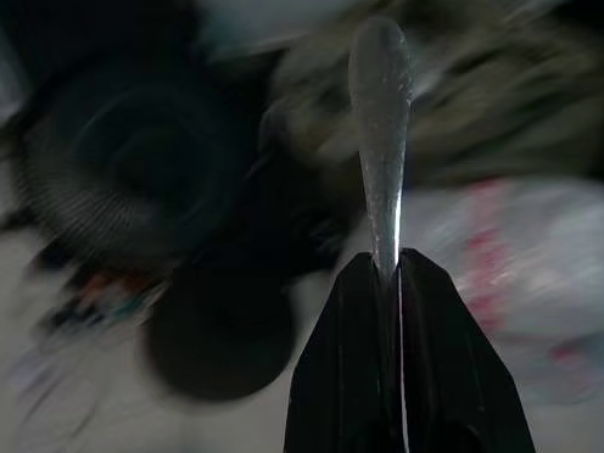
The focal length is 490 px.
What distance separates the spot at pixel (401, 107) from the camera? 114 millimeters
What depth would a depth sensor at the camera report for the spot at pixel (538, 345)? 772 millimeters
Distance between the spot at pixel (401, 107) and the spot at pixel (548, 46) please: 884 millimeters
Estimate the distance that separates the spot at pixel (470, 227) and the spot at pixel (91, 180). 569 millimeters
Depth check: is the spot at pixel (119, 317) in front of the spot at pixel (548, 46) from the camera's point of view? No
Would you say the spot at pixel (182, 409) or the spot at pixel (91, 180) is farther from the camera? The spot at pixel (182, 409)
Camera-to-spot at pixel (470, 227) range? 793 millimeters
